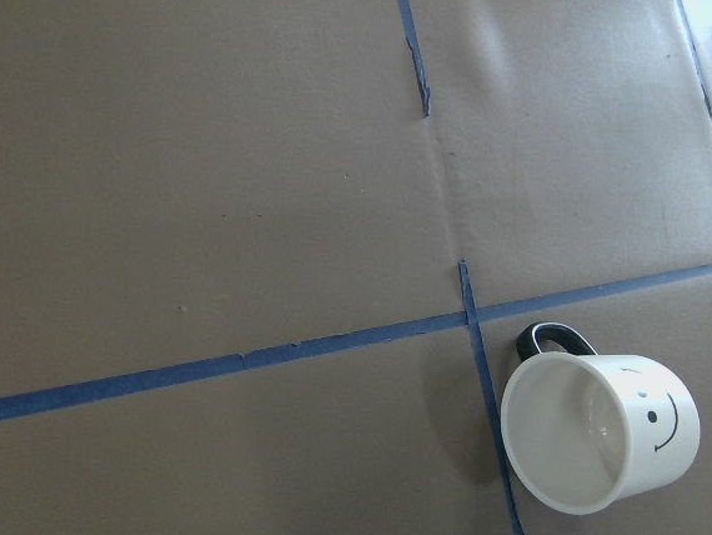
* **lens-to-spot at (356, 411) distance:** 346mm.
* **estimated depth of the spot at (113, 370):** 285mm.
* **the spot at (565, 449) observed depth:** 404mm.
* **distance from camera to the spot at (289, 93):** 367mm.
